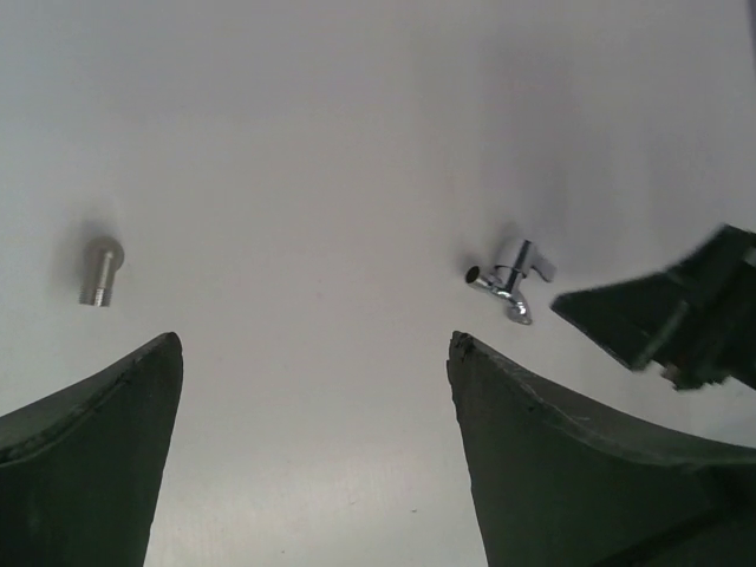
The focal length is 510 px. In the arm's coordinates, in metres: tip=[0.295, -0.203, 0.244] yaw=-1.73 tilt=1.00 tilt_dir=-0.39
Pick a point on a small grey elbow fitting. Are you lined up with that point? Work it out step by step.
Small grey elbow fitting: at (103, 251)
Going straight down, the gripper lands at: (210, 333)
Gap right in the image ~ -0.073 m
Gap up in the image ~ 0.055 m
Image right, in the arm's axes = (cos(yaw), sin(yaw)) = (cos(-1.73), sin(-1.73)) = (-0.159, -0.987)
Image up, in the arm's axes = (-sin(yaw), cos(yaw)) = (0.987, -0.159)
Move = gap right * image right + gap up * image up = -0.073 * (-0.159, -0.987) + 0.055 * (0.987, -0.159) = (0.066, 0.063) m
Goal = tip + move = (0.295, -0.203) + (0.066, 0.063) = (0.361, -0.140) m
Distance to move = sqrt(0.066**2 + 0.063**2) = 0.091 m
Lined up (within 0.02 m)? 0.091 >= 0.02, so no
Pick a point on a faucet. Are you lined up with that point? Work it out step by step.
Faucet: at (521, 260)
Going straight down, the gripper lands at: (210, 333)
Gap right in the image ~ 0.260 m
Gap up in the image ~ 0.061 m
Image right, in the arm's axes = (cos(yaw), sin(yaw)) = (cos(-1.73), sin(-1.73)) = (-0.159, -0.987)
Image up, in the arm's axes = (-sin(yaw), cos(yaw)) = (0.987, -0.159)
Move = gap right * image right + gap up * image up = 0.260 * (-0.159, -0.987) + 0.061 * (0.987, -0.159) = (0.019, -0.266) m
Goal = tip + move = (0.295, -0.203) + (0.019, -0.266) = (0.314, -0.469) m
Distance to move = sqrt(0.019**2 + (-0.266)**2) = 0.267 m
Lined up (within 0.02 m)? 0.267 >= 0.02, so no
